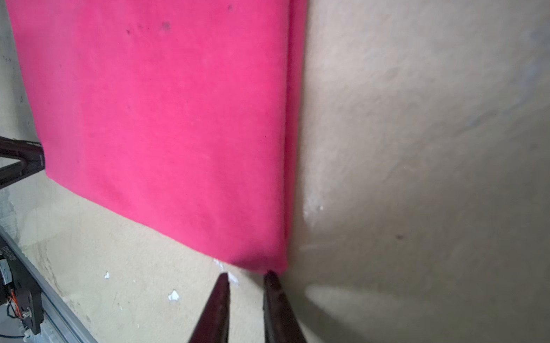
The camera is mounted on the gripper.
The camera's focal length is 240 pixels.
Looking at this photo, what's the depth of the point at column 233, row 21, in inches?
2.8 inches
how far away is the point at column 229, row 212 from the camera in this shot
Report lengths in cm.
9.5 centimetres
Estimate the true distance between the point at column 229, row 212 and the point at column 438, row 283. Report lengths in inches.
2.7 inches
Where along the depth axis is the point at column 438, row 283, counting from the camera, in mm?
73 millimetres
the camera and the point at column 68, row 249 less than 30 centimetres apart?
Yep
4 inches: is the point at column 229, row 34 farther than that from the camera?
Nope
